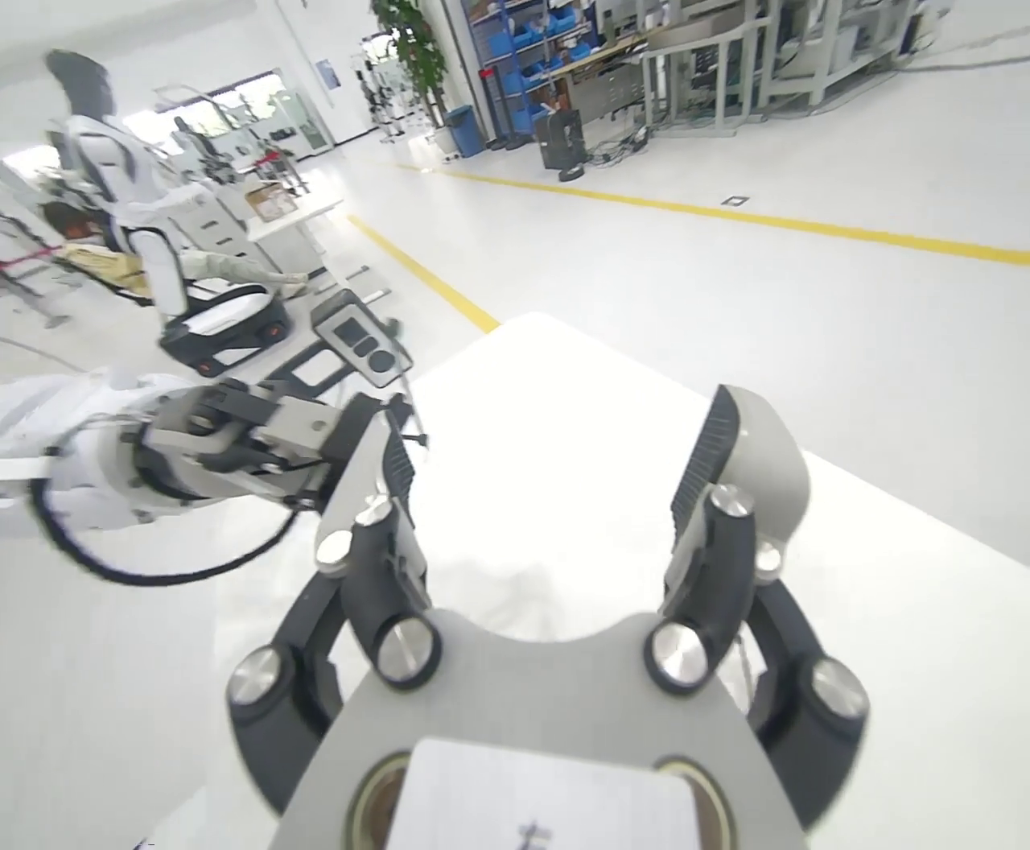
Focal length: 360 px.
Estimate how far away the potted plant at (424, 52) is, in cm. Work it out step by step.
Actual span ≈ 47.6 cm
Endpoints: (403, 63), (438, 46)
Span in pixels = √((438 − 403)² + (63 − 46)²) = 39 px
Distance = focal length × actual span / span in pixels = 360 × 47.6 / 39 = 439.4 cm
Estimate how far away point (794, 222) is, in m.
1.861
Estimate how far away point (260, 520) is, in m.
0.488
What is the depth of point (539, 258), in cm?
240.3
